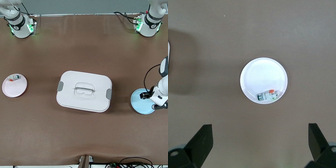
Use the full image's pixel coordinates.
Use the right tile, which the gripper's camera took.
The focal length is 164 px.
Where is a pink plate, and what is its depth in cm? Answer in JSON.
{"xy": [263, 76], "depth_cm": 64.7}
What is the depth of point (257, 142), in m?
0.691
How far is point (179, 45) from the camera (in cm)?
64.0
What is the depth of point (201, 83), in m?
0.661
